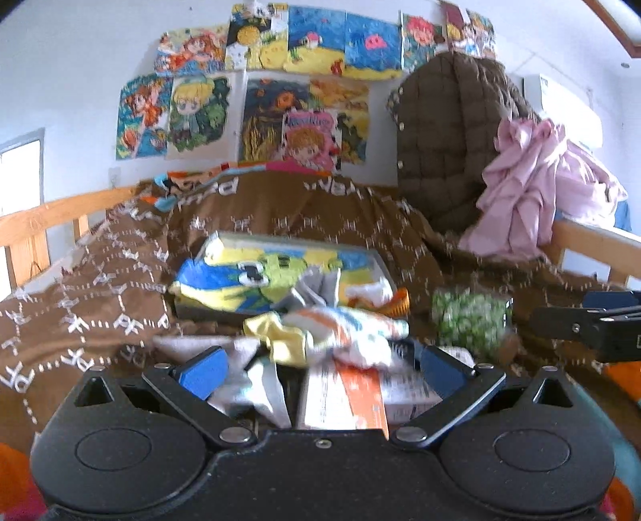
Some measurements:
| the surface at (329, 64) vs the surface at (258, 399) depth delta | 78.2 cm. |
| larger camera distance the surface at (242, 372) or the surface at (310, 36) | The surface at (310, 36). |
| the surface at (103, 257) camera distance | 43.8 cm. |
